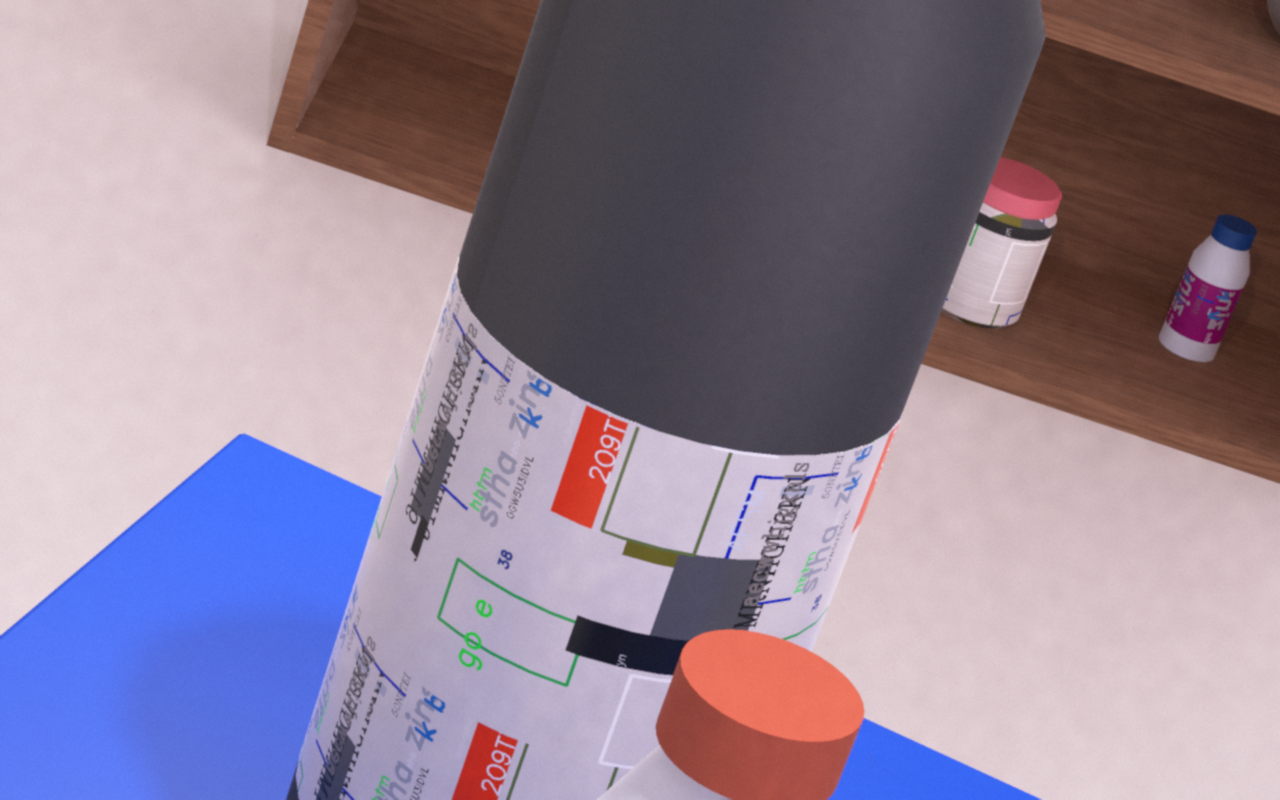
(1) Which is farther away in this picture, pixel (711,763) or pixel (643,603)?
Solution: Pixel (643,603).
(2) How far does pixel (417,479) sit from pixel (643,603) in cm? Round it.
Solution: 5 cm.
(3) Quick one: depth of pixel (417,479) in cm? Round it.
Solution: 74 cm.
(4) Pixel (363,753) — depth in cm? Round it.
Solution: 76 cm.
(5) Do you think pixel (439,286) or pixel (993,0) is closer to the camera?
Solution: Pixel (993,0).
(6) Compute the norm of the vector from pixel (370,579) to pixel (993,0). In cm, please. Round it.
Solution: 17 cm.
